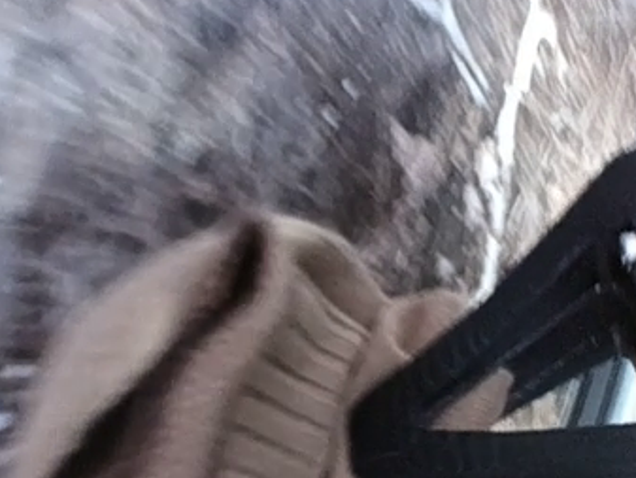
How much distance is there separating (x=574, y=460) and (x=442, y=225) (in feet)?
0.24

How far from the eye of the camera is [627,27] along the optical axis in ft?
0.87

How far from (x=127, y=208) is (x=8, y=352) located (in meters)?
0.03

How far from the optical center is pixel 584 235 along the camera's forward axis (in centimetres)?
11.5

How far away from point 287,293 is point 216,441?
0.03 meters

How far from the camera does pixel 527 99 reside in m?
0.19

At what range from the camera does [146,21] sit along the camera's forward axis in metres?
0.10

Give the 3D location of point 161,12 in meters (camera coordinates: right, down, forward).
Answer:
(-0.025, -0.037, 0.099)

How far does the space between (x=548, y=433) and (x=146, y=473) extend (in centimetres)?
6.6

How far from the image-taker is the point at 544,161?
7.79 inches

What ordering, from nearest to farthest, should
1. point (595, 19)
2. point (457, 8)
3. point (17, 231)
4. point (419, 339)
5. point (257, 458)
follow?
point (17, 231)
point (257, 458)
point (419, 339)
point (457, 8)
point (595, 19)

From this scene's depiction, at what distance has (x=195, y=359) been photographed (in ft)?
0.34

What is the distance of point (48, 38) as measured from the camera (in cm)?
8.6

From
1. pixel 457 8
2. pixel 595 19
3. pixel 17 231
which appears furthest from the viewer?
pixel 595 19

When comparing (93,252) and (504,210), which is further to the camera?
(504,210)

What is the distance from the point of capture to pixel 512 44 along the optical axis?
7.16 inches

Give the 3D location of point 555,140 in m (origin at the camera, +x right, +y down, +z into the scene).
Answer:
(0.079, -0.034, 0.205)

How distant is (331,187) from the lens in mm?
128

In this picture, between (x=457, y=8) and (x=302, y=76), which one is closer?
(x=302, y=76)

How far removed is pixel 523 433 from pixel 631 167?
5.2 centimetres

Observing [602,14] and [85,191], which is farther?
[602,14]

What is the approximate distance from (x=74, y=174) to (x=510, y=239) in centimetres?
13.1

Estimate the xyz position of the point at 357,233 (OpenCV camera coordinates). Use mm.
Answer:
(8, -1, 134)
